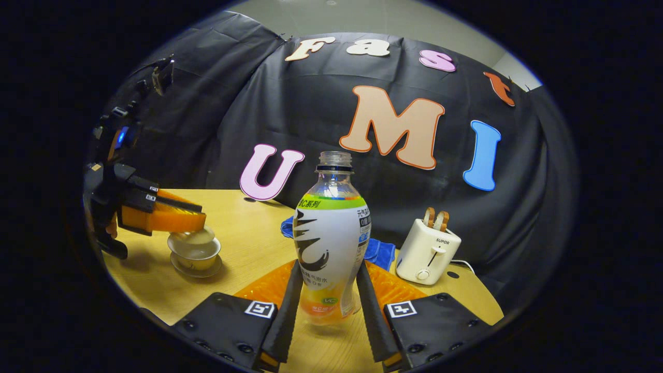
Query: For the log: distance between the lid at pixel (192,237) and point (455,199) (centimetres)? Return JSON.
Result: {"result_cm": 76.9}
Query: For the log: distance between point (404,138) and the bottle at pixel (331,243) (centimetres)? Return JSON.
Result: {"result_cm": 58.1}
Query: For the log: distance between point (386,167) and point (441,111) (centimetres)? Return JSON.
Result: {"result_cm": 36.4}
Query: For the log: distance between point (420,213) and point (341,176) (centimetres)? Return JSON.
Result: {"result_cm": 57.0}
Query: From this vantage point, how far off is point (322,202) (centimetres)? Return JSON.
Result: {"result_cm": 11.1}
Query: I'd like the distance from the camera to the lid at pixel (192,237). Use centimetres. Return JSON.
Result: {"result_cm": 15.8}
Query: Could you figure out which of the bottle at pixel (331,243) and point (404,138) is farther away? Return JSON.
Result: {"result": "point (404,138)"}
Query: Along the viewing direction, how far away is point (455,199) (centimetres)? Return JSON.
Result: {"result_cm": 52.2}
